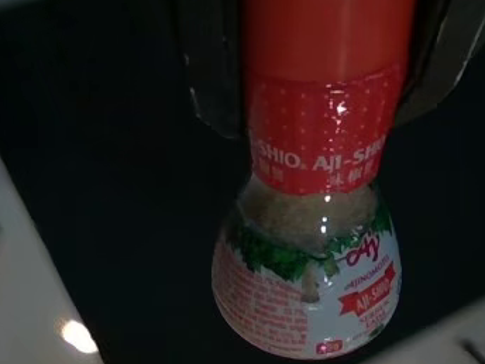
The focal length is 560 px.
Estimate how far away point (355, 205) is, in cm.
9.0
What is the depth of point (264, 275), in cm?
10.2
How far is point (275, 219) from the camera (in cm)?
9.3
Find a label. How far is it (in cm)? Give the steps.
Position in the image: (317, 136)
Edges: (249, 139), (390, 126)
Size in pixels = sqrt((390 - 249)^2 + (139 - 126)^2) = 142 px
Physical size: about 2.1 cm
Distance = focal length * physical size / size in pixels = 560 * 2.1 / 142 = 8.3 cm
